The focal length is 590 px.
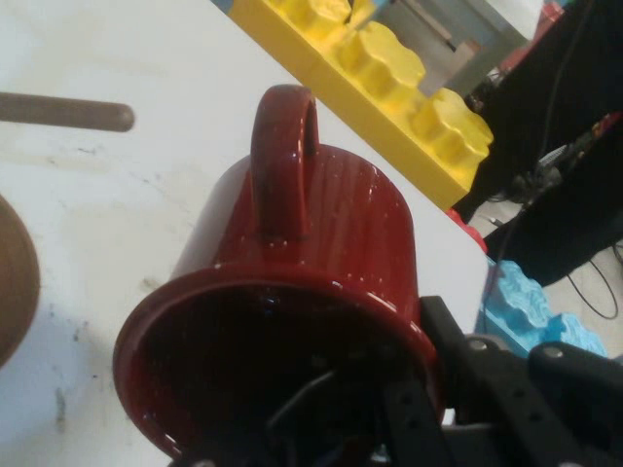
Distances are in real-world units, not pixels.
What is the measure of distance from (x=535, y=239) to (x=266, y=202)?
987mm

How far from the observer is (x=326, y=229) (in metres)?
0.144

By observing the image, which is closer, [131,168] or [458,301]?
[131,168]

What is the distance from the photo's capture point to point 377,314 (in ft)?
0.440

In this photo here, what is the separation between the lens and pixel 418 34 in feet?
10.819

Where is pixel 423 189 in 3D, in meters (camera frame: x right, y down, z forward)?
(0.200, -0.078, 1.056)

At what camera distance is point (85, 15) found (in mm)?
488

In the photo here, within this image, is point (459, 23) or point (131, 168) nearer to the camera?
point (131, 168)

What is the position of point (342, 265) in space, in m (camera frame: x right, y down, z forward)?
(0.007, 0.007, 0.135)

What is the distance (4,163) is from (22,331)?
0.386 ft

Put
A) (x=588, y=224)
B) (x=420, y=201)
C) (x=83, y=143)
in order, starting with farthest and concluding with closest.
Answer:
(x=588, y=224)
(x=420, y=201)
(x=83, y=143)

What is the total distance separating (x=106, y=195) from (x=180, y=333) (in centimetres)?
23.9

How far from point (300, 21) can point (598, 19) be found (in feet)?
1.629

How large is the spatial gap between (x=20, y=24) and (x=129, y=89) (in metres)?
0.087

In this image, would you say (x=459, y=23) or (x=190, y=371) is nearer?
(x=190, y=371)

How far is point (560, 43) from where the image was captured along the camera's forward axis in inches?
41.05

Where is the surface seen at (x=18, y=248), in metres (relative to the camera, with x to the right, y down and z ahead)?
(-0.154, 0.008, 0.313)

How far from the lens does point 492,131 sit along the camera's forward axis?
116.2 cm

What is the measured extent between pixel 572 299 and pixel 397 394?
2.111 m

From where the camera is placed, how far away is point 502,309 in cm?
94.5

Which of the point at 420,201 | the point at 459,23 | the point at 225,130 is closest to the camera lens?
the point at 225,130

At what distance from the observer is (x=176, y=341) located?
0.595 ft

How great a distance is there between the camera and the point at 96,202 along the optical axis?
0.386 m
